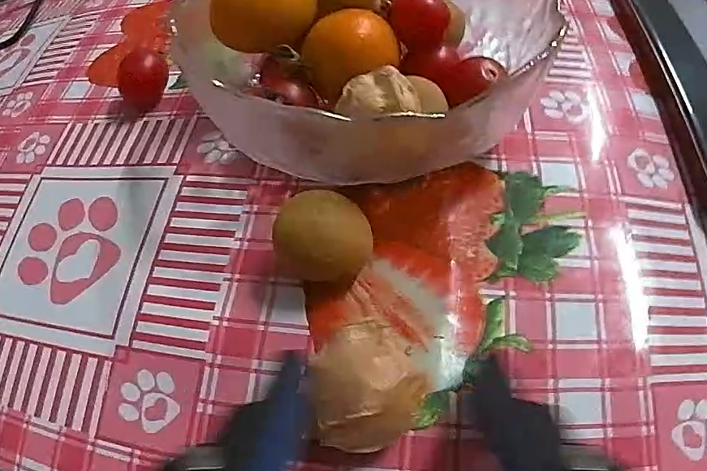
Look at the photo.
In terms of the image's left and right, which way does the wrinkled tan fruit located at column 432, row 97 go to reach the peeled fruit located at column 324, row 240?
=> left
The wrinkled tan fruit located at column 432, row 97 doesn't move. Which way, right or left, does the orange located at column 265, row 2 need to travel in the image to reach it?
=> right
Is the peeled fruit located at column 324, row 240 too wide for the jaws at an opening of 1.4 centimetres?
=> yes
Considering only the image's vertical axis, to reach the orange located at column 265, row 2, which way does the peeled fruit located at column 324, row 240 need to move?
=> up
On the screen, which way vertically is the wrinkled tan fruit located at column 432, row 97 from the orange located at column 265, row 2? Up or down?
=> down
